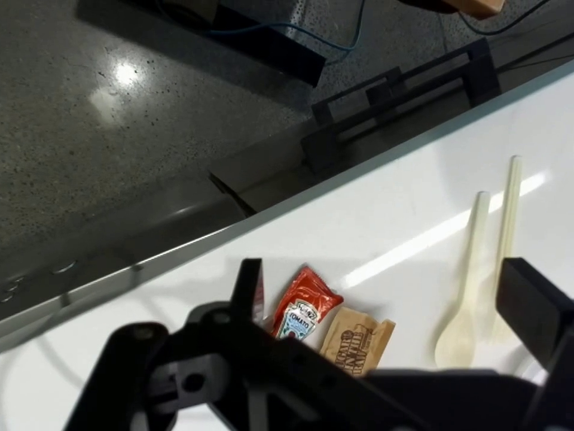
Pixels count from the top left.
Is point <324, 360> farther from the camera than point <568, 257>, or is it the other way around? point <568, 257>
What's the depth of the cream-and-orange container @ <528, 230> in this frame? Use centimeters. cream-and-orange container not visible
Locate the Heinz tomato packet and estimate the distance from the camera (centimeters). <305, 304>, 31.3 centimetres
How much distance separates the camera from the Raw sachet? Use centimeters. 32.8 centimetres
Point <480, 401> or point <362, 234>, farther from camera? point <362, 234>
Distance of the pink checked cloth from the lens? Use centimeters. not in this picture
